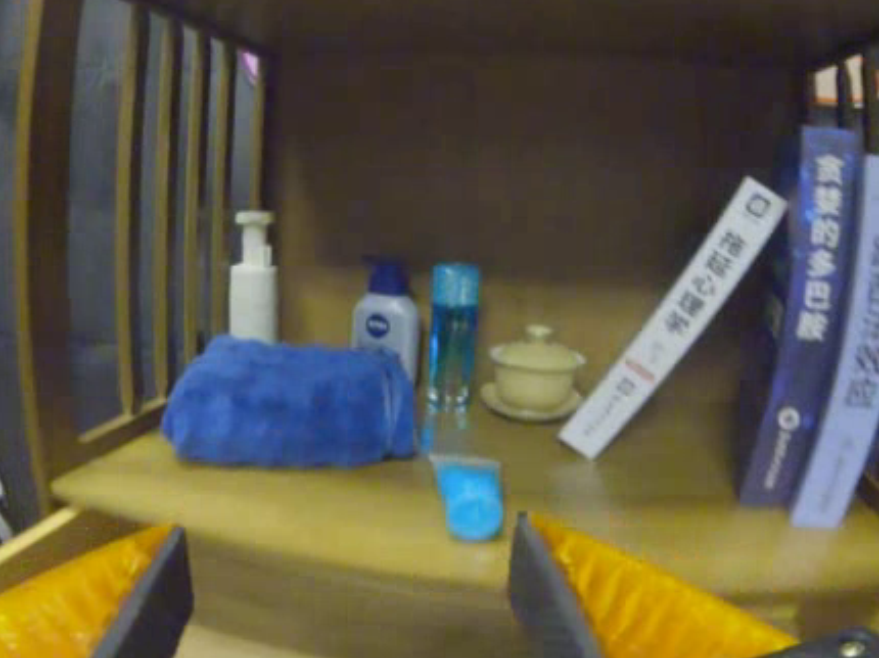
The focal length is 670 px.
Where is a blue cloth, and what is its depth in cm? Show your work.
Location: (270, 405)
Opposite edges: (171, 398), (414, 409)
Apparent size = √((414 - 171)² + (409 - 398)²) = 243 px
Actual size ≈ 16.1 cm
Distance from the camera = focal length × actual size / apparent size = 670 × 16.1 / 243 = 44.4 cm
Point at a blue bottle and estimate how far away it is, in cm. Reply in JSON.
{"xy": [452, 283], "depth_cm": 54.3}
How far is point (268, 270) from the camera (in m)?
0.595
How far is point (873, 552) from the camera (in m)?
0.273
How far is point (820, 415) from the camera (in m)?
0.320
